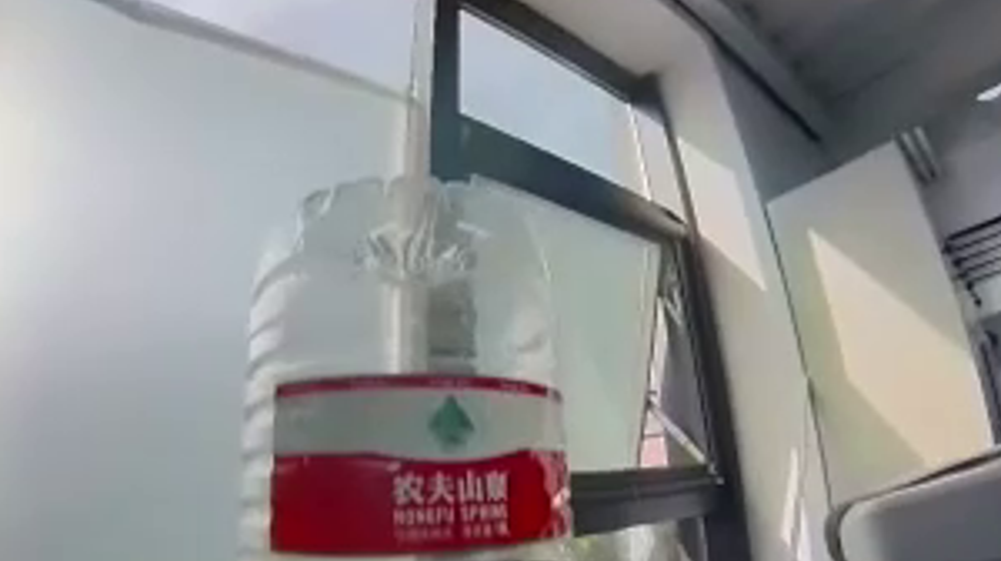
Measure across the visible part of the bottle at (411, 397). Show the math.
Real size ≈ 20.2 cm
Endpoints: (248, 397), (558, 397)
Size in the image = 558 - 248 = 310 px
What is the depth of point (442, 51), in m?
1.121
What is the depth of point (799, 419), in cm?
122.4
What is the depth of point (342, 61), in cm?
104.1
